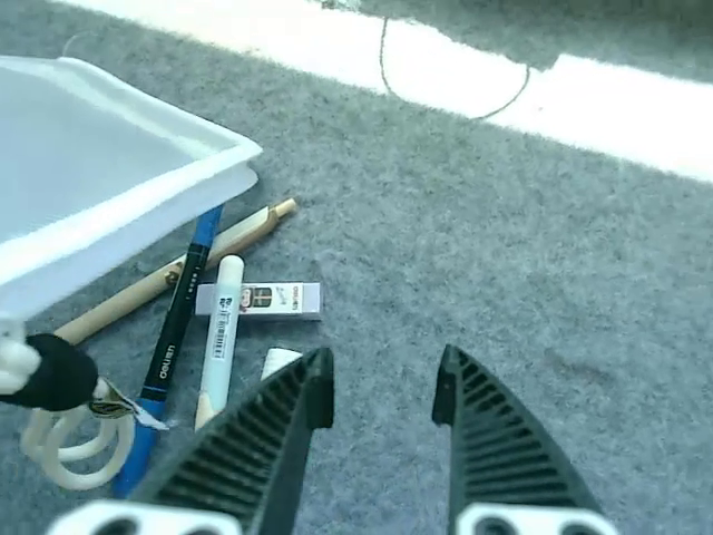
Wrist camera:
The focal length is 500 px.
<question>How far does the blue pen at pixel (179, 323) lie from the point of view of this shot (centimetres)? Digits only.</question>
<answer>23.9</answer>
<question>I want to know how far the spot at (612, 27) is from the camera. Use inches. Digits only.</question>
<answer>13.1</answer>
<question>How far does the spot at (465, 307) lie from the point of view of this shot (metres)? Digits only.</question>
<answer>0.258</answer>
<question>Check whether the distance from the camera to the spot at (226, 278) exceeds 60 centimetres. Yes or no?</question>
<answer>no</answer>
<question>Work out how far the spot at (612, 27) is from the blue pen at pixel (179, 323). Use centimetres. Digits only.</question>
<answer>32.5</answer>
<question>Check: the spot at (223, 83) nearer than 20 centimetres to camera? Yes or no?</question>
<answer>no</answer>
